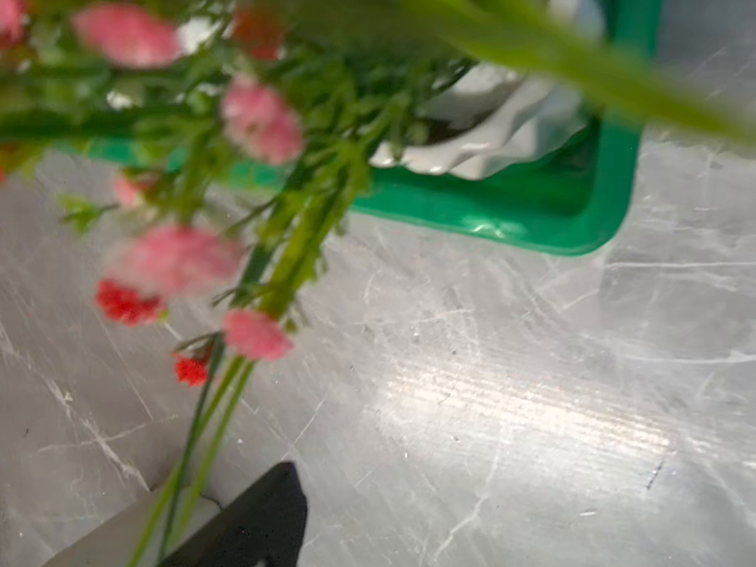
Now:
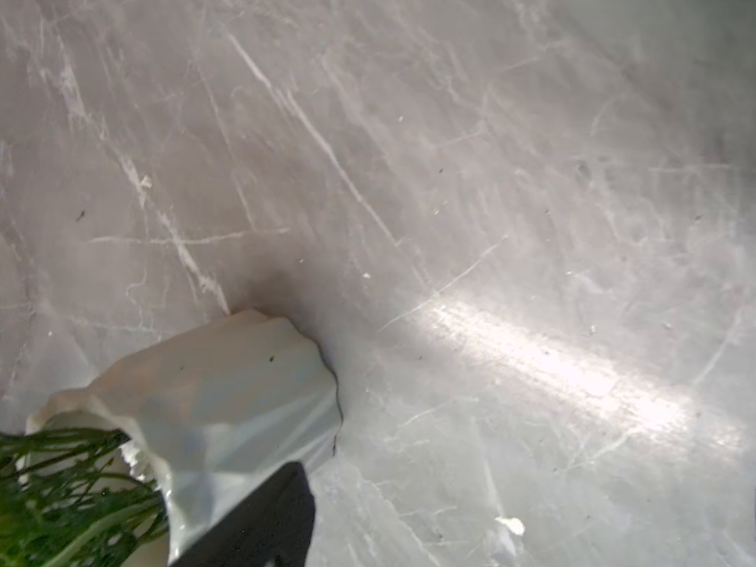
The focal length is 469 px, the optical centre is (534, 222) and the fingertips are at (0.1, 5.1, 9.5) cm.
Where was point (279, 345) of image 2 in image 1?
[185, 513]
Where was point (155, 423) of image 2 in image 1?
out of view
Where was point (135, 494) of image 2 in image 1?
out of view
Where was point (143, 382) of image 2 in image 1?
out of view
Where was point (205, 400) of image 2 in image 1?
out of view
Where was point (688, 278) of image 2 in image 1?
[460, 399]
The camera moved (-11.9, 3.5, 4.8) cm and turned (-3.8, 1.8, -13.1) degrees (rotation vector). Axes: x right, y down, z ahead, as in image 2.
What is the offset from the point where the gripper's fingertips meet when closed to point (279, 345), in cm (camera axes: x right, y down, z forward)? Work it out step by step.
Match in image 1: (185, 513)
Lens distortion: small
Corrected for the turn = (185, 513) rotated by (3.8, -1.8, 13.1) degrees = (120, 392)
Shift in x = 120 − 279 = -159 px
Pixels from centre = 120 − 534 = -414 px
Depth = (focal length × move right − pixels from centre × move ahead) ÷ shift = (469 × (-11.9) − (-414) × 4.8) ÷ (-159) = (-5581.1 − (-1987.2)) ÷ (-159) = -3593.9 ÷ (-159) = 22.6 cm
Right of the camera ≈ -12.3 cm
Down from the camera ≈ 5.5 cm
Offset = (right, down, depth) − fingertips = (-12.3, 5.5, 22.6) − (0.1, 5.1, 9.5) = (-12.4, 0.4, 13.1) cm
Would the fingertips close on that exact spot? no
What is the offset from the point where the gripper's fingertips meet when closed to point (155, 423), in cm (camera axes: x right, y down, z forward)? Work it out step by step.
Match in image 1: out of view, so can't triangulate
Estimated depth ≈ 16.6 cm
Right of the camera ≈ -13.4 cm
Down from the camera ≈ 6.7 cm
Offset = (right, down, depth) − fingertips = (-13.4, 6.7, 16.6) − (0.1, 5.1, 9.5) = (-13.5, 1.6, 7.1) cm
Would the fingertips close on that exact spot? no
